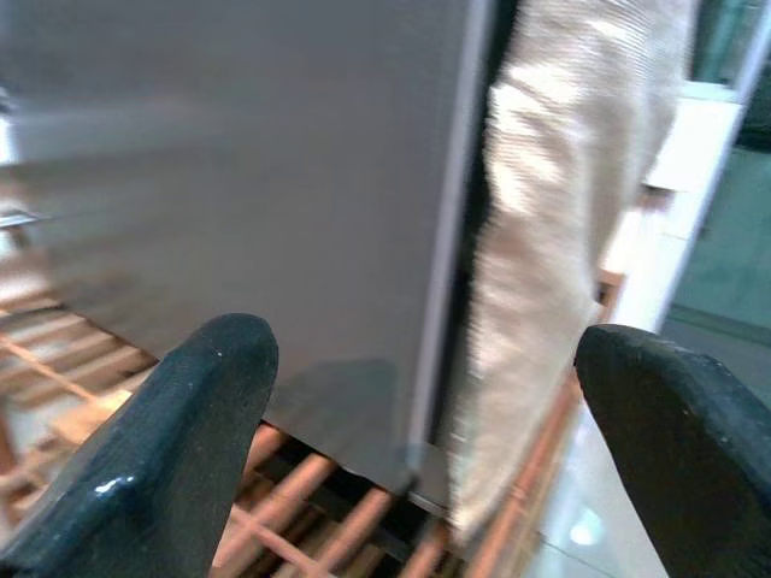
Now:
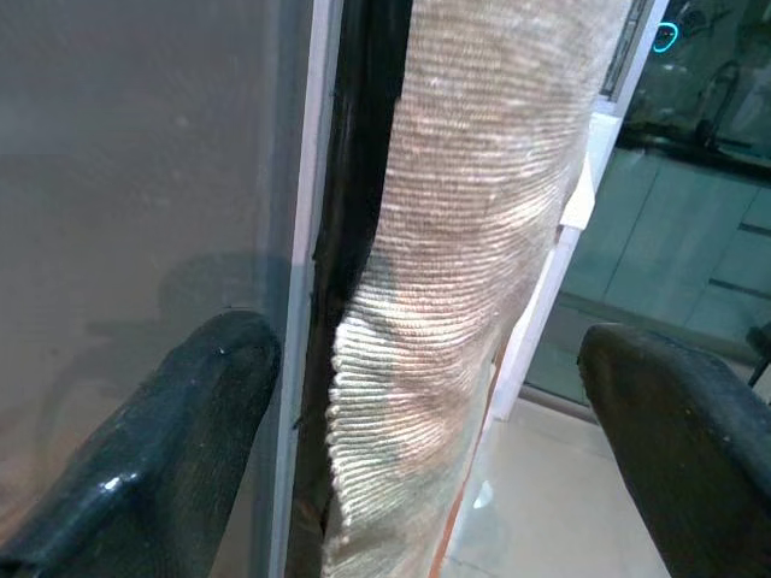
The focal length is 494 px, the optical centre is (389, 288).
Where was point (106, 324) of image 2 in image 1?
[332, 130]
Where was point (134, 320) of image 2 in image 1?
[350, 124]
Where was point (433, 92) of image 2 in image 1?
out of view
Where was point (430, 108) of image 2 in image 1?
out of view
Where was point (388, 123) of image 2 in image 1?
out of view
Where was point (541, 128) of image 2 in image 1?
out of view
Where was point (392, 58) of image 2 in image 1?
out of view
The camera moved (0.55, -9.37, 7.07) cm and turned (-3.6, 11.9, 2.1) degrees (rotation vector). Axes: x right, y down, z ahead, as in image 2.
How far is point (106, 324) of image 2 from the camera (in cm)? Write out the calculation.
Match in image 1: (332, 130)
Lens distortion: small
Without the rotation = (332, 130) rotated by (3.6, -11.9, -2.1) degrees = (214, 90)
Parallax in y = 90 - 324 = -234 px
Pixels from centre = 90 - 288 = -198 px
Depth = (focal length * move down - pixels from centre * move ahead) / parallax = (494 * (-9.37) - (-198) * 7.07) / (-234) = (-4628.78 - (-1399.86)) / (-234) = -3228.92 / (-234) = 13.8 cm
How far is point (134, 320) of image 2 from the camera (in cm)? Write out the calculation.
Match in image 1: (350, 124)
Lens distortion: small
Without the rotation = (350, 124) rotated by (3.6, -11.9, -2.1) degrees = (234, 85)
Parallax in y = 85 - 320 = -235 px
Pixels from centre = 85 - 288 = -203 px
Depth = (focal length * move down - pixels from centre * move ahead) / parallax = (494 * (-9.37) - (-203) * 7.07) / (-235) = (-4628.78 - (-1435.21)) / (-235) = -3193.57 / (-235) = 13.6 cm
